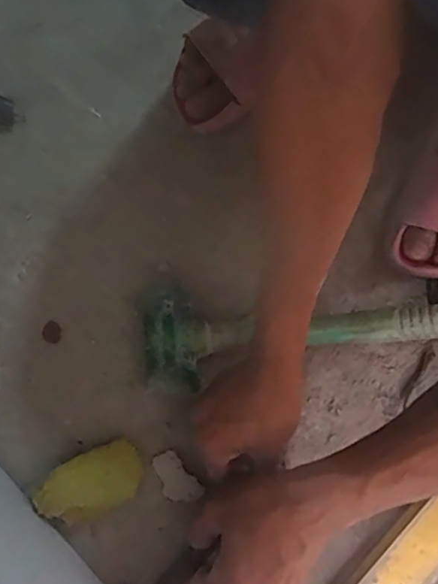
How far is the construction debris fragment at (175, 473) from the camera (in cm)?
46.0
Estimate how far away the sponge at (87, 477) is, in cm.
44.6
